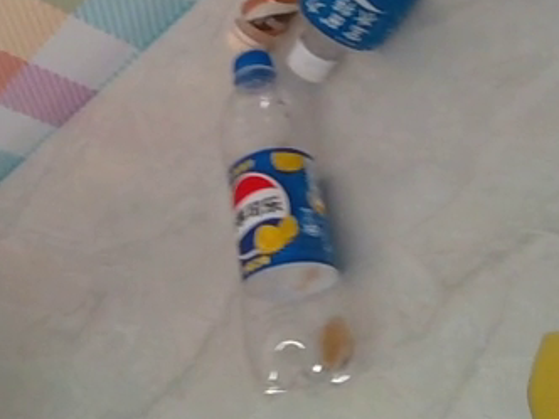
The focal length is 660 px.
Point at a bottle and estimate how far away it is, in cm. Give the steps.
Pixel: (298, 337)
Endpoints: (249, 51), (306, 386)
Apparent span = √((306 − 249)² + (386 − 51)²) = 340 px
Physical span ≈ 22.4 cm
Distance from the camera = focal length × physical span / apparent span = 660 × 22.4 / 340 = 43.5 cm
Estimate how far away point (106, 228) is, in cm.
63.2
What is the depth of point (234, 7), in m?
0.584
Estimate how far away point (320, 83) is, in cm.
47.1
